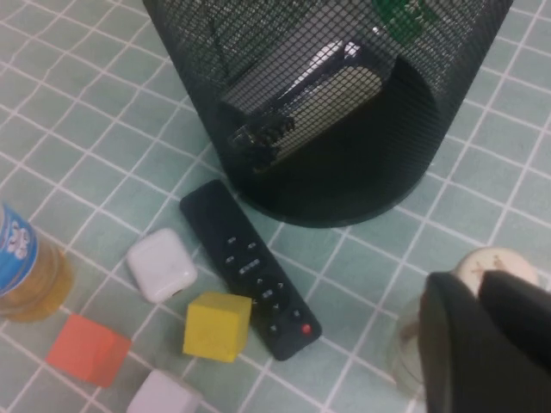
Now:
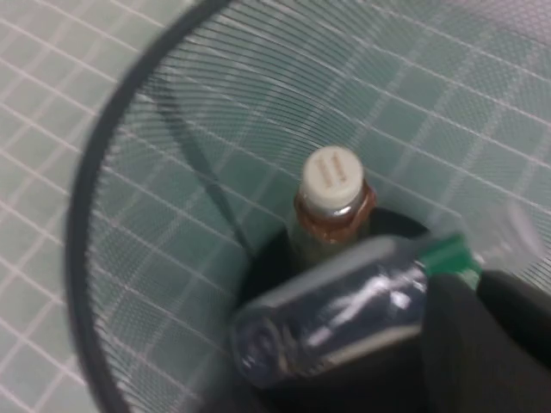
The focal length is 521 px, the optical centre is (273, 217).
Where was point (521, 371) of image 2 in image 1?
on the gripper
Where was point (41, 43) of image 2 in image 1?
out of view
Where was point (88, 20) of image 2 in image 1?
out of view
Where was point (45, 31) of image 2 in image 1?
out of view
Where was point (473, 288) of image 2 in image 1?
on the gripper
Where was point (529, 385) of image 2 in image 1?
on the gripper
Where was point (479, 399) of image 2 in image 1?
on the gripper
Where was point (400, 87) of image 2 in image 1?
out of view
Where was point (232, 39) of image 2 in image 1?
out of view
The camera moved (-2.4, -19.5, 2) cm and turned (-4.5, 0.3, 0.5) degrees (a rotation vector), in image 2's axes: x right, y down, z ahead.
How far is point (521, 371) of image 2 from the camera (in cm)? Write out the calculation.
Match in image 1: it moves with the camera, so can't triangulate
Estimated depth ≈ 7.7 cm
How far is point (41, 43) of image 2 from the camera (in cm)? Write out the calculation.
Match in image 1: out of view, so can't triangulate
Estimated depth ≈ 56.8 cm
